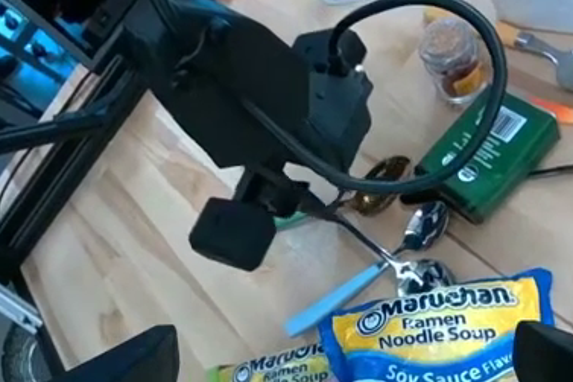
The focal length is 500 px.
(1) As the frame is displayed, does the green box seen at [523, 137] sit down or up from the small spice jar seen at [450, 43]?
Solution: down
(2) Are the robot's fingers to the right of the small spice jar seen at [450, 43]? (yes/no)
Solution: no
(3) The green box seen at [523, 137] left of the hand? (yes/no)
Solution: no
